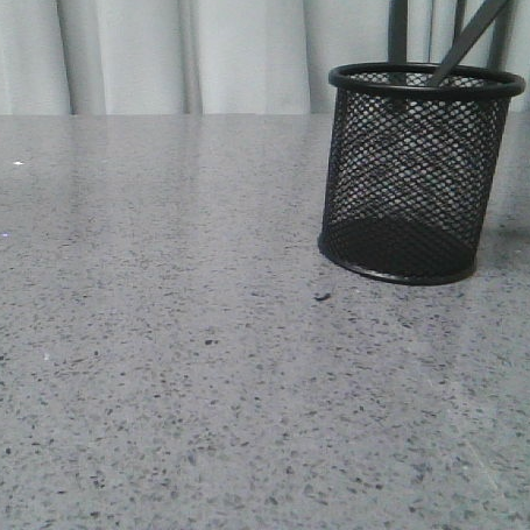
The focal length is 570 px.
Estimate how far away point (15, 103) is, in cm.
66.7
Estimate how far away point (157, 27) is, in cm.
63.9
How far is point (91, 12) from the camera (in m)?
0.661
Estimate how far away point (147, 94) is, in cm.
66.6
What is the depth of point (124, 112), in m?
0.674
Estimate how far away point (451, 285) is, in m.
0.287
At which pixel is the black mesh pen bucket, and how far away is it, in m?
(412, 146), 0.261 m
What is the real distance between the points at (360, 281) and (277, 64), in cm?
41.9
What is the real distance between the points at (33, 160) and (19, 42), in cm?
13.3
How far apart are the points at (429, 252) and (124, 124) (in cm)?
46.6
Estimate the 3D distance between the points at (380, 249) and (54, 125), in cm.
48.7
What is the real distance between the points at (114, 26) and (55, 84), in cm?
9.5
